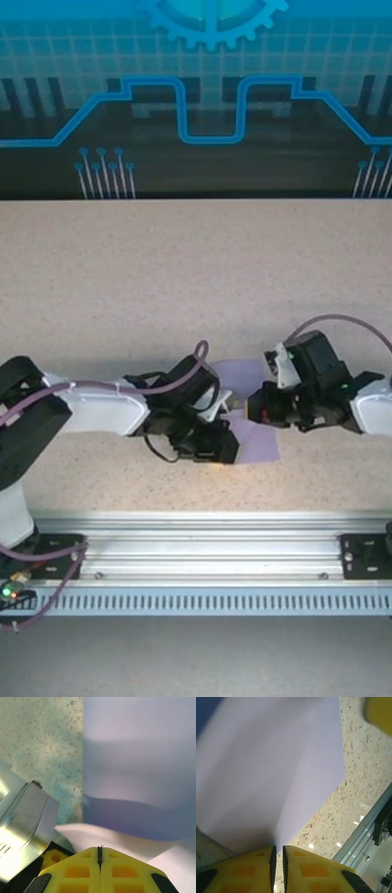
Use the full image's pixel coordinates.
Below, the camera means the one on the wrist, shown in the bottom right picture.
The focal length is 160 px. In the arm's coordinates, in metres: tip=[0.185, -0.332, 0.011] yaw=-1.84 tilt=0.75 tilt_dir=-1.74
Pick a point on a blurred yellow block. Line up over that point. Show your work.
Blurred yellow block: at (386, 715)
Where the gripper would land: (275, 850)
Offset right in the image ≈ -0.006 m (measured parallel to the ground, though from here the point appears right of the landing spot)
Offset up in the image ≈ 0.070 m
Image right, in the arm's axes = (cos(yaw), sin(yaw)) = (cos(-1.84), sin(-1.84)) = (-0.266, -0.964)
Image up, in the arm's axes = (-sin(yaw), cos(yaw)) = (0.964, -0.266)
Move = offset right × image right + offset up × image up = -0.006 × (-0.266, -0.964) + 0.070 × (0.964, -0.266) = (0.069, -0.013) m
Goal = tip + move = (0.185, -0.332) + (0.069, -0.013) = (0.254, -0.345) m
Length of the move = √(0.069² + (-0.013)²) = 0.070 m
Lined up already (within 0.02 m)? 0.070 ≥ 0.02, so no
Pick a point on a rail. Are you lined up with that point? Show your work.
Rail: at (366, 822)
Where the gripper would land: (275, 850)
Offset right in the image ≈ 0.161 m
Offset up in the image ≈ -0.051 m (measured parallel to the ground, though from here the point appears above the landing spot)
Image right, in the arm's axes = (cos(yaw), sin(yaw)) = (cos(-1.84), sin(-1.84)) = (-0.266, -0.964)
Image up, in the arm's axes = (-sin(yaw), cos(yaw)) = (0.964, -0.266)
Move = offset right × image right + offset up × image up = 0.161 × (-0.266, -0.964) + (-0.051) × (0.964, -0.266) = (-0.092, -0.142) m
Goal = tip + move = (0.185, -0.332) + (-0.092, -0.142) = (0.093, -0.474) m
Length of the move = √((-0.092)² + (-0.142)²) = 0.169 m
Lined up (within 0.02 m)? 0.169 ≥ 0.02, so no
